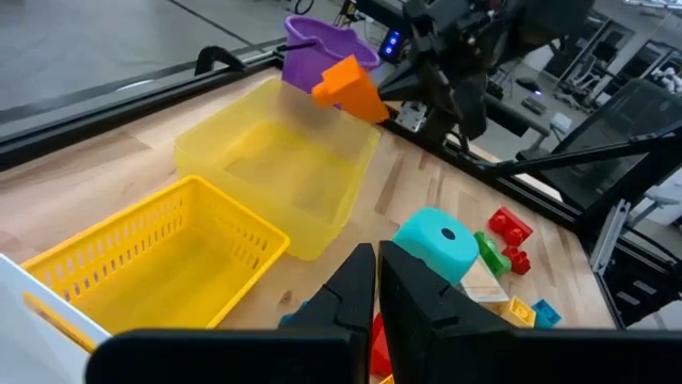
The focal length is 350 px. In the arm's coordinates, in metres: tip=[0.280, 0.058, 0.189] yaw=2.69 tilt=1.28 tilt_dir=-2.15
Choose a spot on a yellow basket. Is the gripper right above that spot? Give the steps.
Yellow basket: pixel (164, 266)
Going straight down, the gripper lands: below the image
Gap right in the image ≈ -0.099 m
Gap up in the image ≈ 0.126 m
Image right, in the arm's axes = (cos(yaw), sin(yaw)) = (cos(2.69), sin(2.69)) = (-0.900, 0.436)
Image up, in the arm's axes = (-sin(yaw), cos(yaw)) = (-0.436, -0.900)
Move = gap right × image right + gap up × image up = -0.099 × (-0.900, 0.436) + 0.126 × (-0.436, -0.900) = (0.034, -0.157) m
Target = tip + move = (0.280, 0.058) + (0.034, -0.157) = (0.314, -0.099) m
Length of the move = √(0.034² + (-0.157)²) = 0.161 m
Lined up (within 0.02 m)? 0.161 ≥ 0.02, so no
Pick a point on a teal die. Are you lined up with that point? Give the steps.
Teal die: pixel (437, 239)
Going straight down, the gripper lands: below the image
Gap right in the image ≈ 0.103 m
Gap up in the image ≈ 0.122 m
Image right, in the arm's axes = (cos(yaw), sin(yaw)) = (cos(2.69), sin(2.69)) = (-0.900, 0.436)
Image up, in the arm's axes = (-sin(yaw), cos(yaw)) = (-0.436, -0.900)
Move = gap right × image right + gap up × image up = 0.103 × (-0.900, 0.436) + 0.122 × (-0.436, -0.900) = (-0.146, -0.065) m
Target = tip + move = (0.280, 0.058) + (-0.146, -0.065) = (0.134, -0.007) m
Length of the move = √((-0.146)² + (-0.065)²) = 0.160 m
Lined up (within 0.02 m)? 0.160 ≥ 0.02, so no
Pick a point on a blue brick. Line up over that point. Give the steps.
Blue brick: pixel (548, 318)
Going straight down, the gripper lands: below the image
Gap right in the image ≈ 0.342 m
Gap up in the image ≈ 0.169 m
Image right, in the arm's axes = (cos(yaw), sin(yaw)) = (cos(2.69), sin(2.69)) = (-0.900, 0.436)
Image up, in the arm's axes = (-sin(yaw), cos(yaw)) = (-0.436, -0.900)
Move = gap right × image right + gap up × image up = 0.342 × (-0.900, 0.436) + 0.169 × (-0.436, -0.900) = (-0.381, -0.003) m
Target = tip + move = (0.280, 0.058) + (-0.381, -0.003) = (-0.101, 0.055) m
Length of the move = √((-0.381)² + (-0.003)²) = 0.381 m
Lined up already (within 0.02 m)? 0.381 ≥ 0.02, so no
